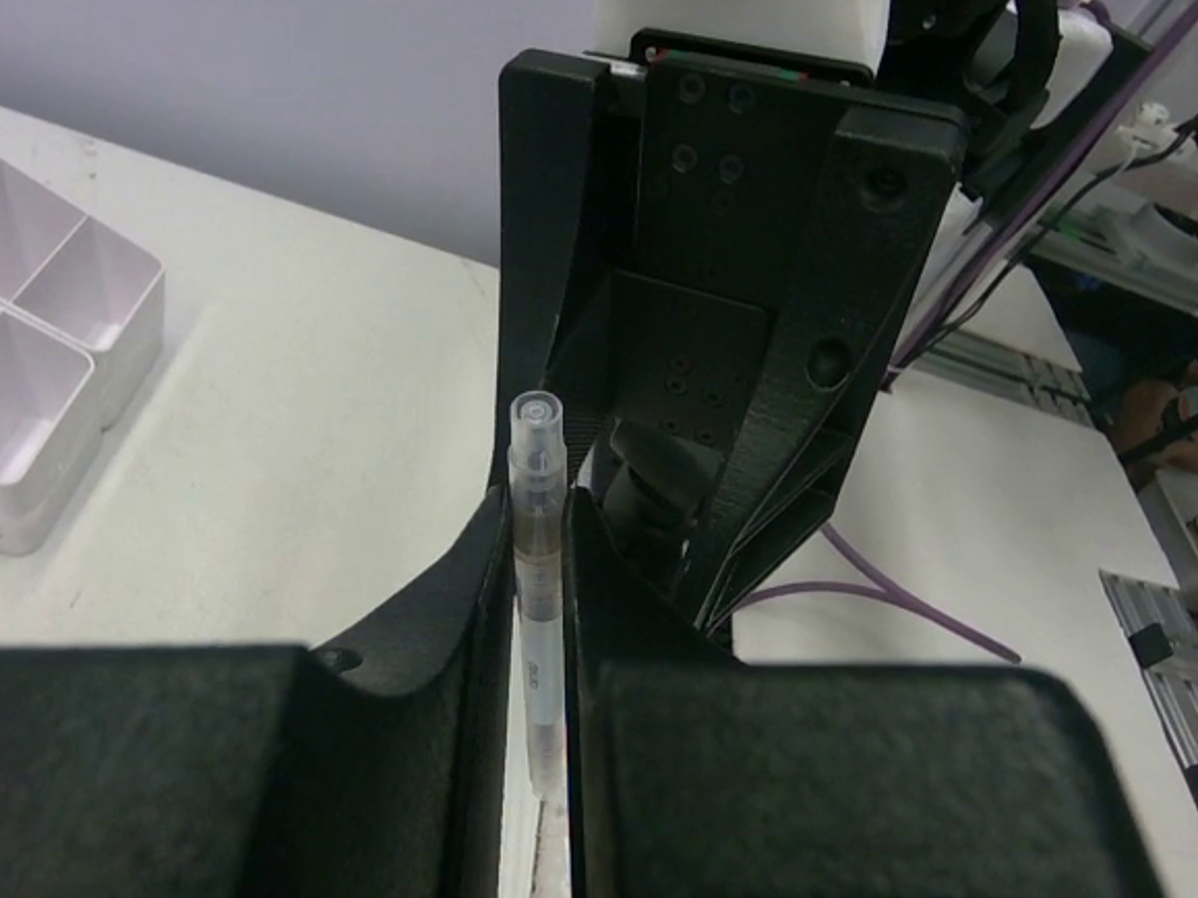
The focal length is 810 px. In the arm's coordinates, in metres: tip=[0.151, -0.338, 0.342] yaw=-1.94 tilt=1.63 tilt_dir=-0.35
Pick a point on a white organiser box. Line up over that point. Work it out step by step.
White organiser box: at (34, 311)
Spot straight below the gripper: (533, 544)
Gap right in the image ≈ -0.233 m
Gap up in the image ≈ 0.277 m
Image right, in the arm's axes = (cos(yaw), sin(yaw)) = (cos(-1.94), sin(-1.94)) = (-0.361, -0.933)
Image up, in the arm's axes = (-sin(yaw), cos(yaw)) = (0.933, -0.361)
Move = gap right × image right + gap up × image up = -0.233 × (-0.361, -0.933) + 0.277 × (0.933, -0.361) = (0.343, 0.117) m
New position = tip + move = (0.151, -0.338) + (0.343, 0.117) = (0.494, -0.221) m
Length of the move = √(0.343² + 0.117²) = 0.362 m
Lined up before the move (within 0.02 m)? 0.362 ≥ 0.02, so no
